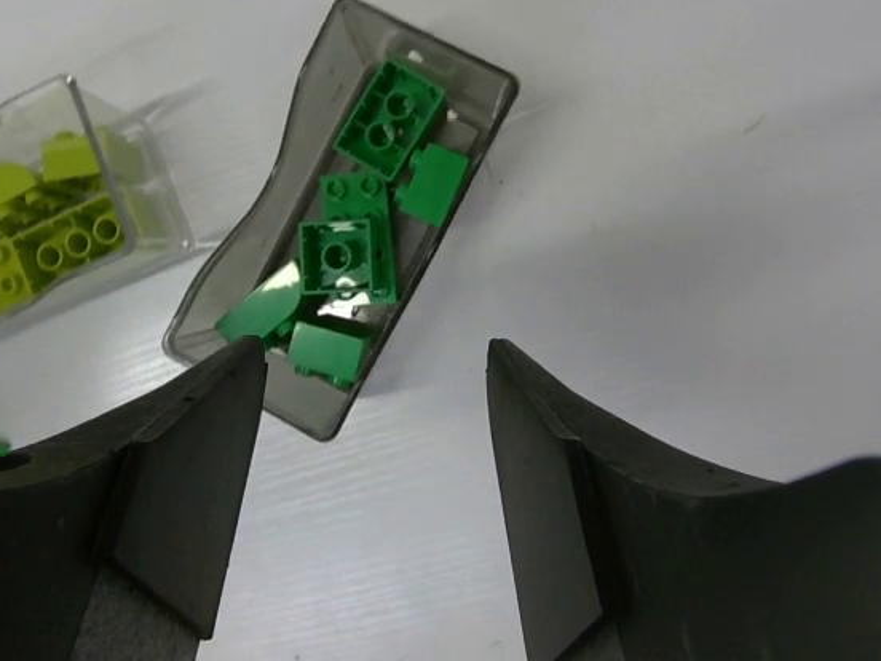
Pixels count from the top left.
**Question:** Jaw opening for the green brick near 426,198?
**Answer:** Close to 0.020 meters.

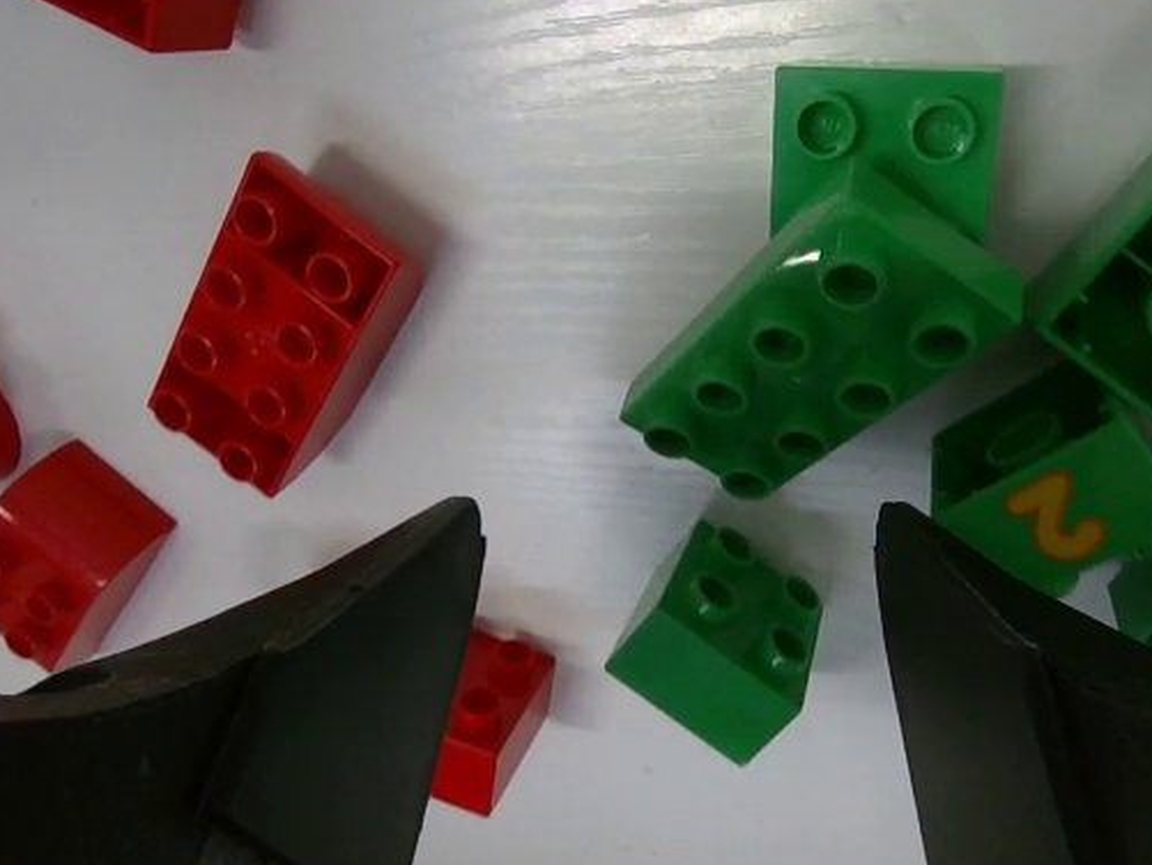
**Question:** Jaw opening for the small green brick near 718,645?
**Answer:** Close to 0.033 meters.

